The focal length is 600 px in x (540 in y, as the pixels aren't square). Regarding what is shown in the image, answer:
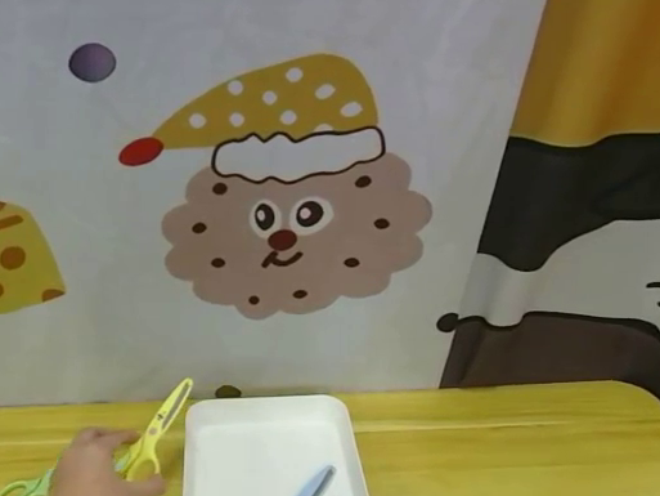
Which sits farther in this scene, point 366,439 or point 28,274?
point 366,439

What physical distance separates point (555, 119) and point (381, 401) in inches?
15.69

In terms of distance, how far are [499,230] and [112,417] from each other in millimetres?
495

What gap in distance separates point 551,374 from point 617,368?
0.271 feet

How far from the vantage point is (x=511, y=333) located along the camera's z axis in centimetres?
77.1

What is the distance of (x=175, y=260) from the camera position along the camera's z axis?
0.606m

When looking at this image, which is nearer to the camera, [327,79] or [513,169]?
[327,79]

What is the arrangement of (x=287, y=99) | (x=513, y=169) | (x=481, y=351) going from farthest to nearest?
(x=481, y=351) → (x=513, y=169) → (x=287, y=99)

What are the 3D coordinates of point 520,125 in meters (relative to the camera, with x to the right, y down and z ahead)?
(0.167, -0.119, 0.601)

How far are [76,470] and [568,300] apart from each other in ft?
1.897

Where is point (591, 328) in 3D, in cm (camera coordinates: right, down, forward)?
(31.2, 11.0, 79.4)

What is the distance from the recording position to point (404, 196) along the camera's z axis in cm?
61.3

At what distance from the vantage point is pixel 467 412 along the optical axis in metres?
0.762

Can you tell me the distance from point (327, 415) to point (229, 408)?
11.6 centimetres

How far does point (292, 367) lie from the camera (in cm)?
74.4

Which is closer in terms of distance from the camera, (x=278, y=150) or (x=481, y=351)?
(x=278, y=150)

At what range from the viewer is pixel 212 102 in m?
0.519

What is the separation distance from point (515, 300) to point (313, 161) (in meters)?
0.316

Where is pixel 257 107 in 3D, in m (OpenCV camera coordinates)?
(-0.063, -0.133, 0.531)

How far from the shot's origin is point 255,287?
2.151ft

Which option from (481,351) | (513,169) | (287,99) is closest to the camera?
(287,99)

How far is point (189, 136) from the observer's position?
531 mm

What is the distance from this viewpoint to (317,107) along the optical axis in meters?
0.545
